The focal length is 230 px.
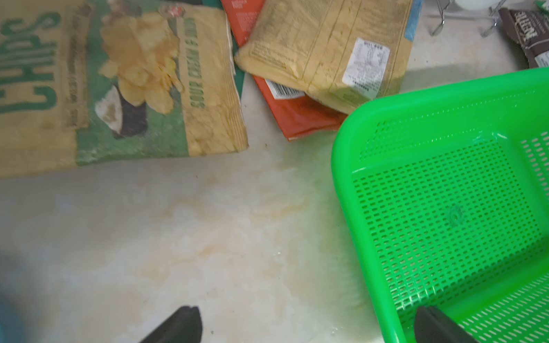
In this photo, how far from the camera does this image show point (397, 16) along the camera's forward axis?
1.073 ft

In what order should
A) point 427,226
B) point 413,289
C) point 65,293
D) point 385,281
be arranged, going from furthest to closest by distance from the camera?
point 427,226 → point 413,289 → point 65,293 → point 385,281

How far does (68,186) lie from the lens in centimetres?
25.4

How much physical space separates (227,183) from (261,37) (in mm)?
168

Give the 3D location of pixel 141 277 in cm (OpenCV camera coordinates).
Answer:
(-12.7, 9.7, 23.7)

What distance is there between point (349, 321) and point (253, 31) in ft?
1.098

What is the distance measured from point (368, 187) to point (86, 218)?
30.5cm

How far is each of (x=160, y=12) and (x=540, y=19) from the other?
607 millimetres

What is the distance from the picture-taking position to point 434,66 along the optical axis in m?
0.352

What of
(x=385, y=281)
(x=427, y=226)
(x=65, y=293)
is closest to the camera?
(x=385, y=281)

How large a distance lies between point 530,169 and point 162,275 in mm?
506

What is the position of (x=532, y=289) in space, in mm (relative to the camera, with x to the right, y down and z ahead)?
(319, 137, 248)

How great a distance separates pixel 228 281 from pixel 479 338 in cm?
26.3

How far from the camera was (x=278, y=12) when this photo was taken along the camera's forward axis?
295 mm

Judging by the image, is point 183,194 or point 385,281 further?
point 183,194

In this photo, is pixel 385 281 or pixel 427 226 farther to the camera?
pixel 427 226

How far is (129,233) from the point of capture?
247 millimetres

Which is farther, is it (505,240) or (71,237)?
(505,240)

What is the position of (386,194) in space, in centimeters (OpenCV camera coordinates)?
(14.5, 2.8, 28.3)

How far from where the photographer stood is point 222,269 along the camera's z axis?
0.245 m

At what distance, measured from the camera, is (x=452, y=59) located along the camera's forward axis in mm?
361

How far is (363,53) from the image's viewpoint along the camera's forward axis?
30.2 cm

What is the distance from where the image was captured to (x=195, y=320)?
0.092m
